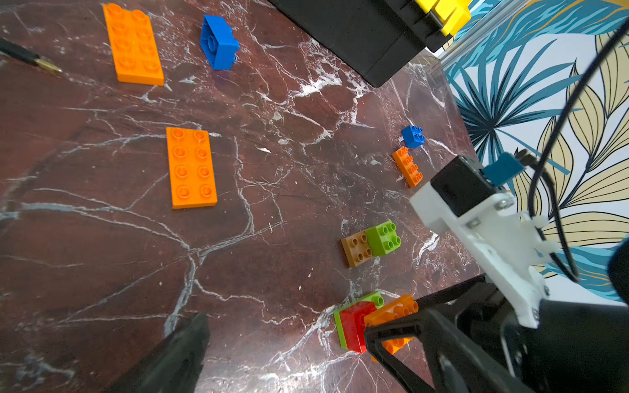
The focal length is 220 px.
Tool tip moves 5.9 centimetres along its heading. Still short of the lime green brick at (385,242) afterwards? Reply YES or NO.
YES
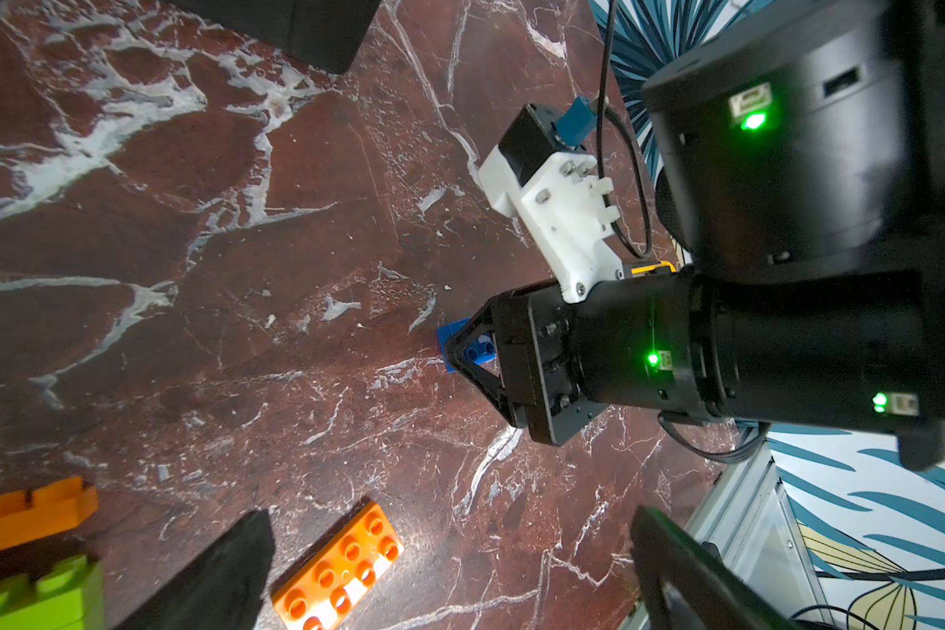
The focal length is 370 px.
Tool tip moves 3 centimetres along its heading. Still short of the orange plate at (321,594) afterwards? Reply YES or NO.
YES
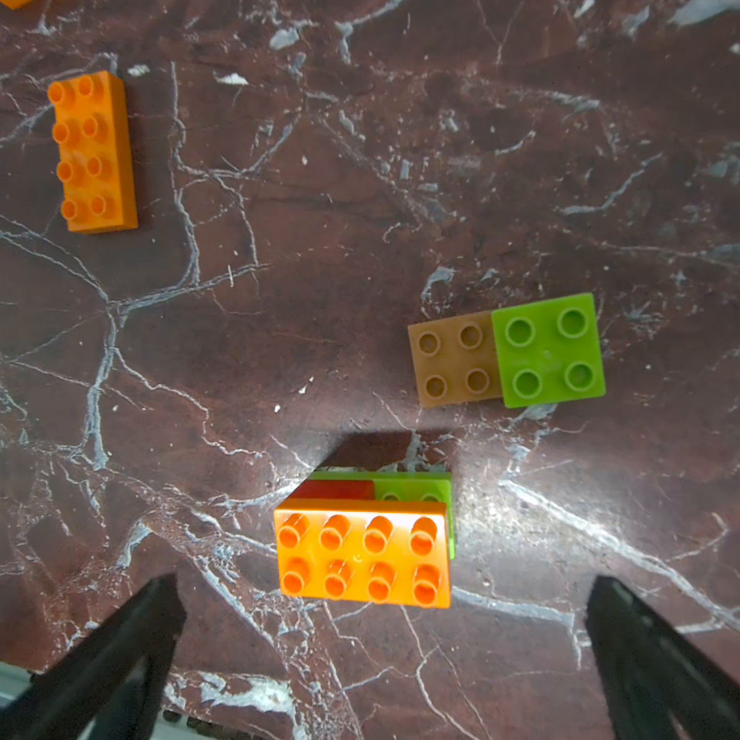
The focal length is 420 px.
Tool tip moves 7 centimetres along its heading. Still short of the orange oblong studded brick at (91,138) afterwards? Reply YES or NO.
YES
